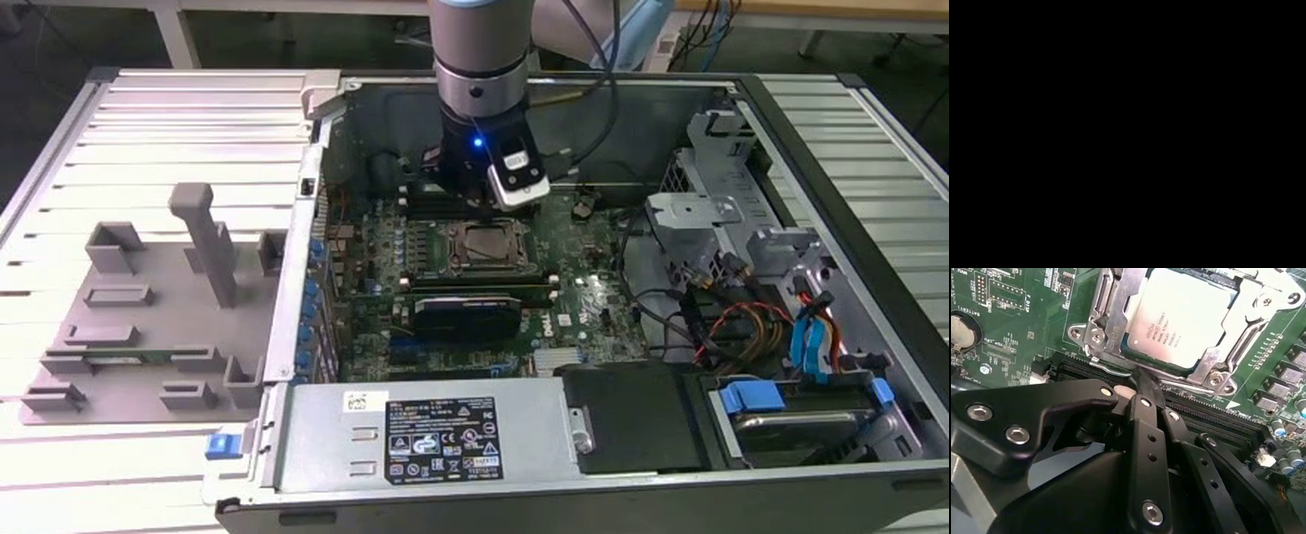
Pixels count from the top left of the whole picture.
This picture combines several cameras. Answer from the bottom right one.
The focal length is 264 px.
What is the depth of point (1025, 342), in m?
0.158
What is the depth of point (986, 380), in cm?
18.0
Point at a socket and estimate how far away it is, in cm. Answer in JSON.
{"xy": [1113, 303], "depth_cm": 13.0}
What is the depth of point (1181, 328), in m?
0.131
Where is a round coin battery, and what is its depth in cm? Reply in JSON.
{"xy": [959, 332], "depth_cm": 15.3}
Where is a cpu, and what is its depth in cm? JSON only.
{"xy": [1179, 319], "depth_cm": 12.8}
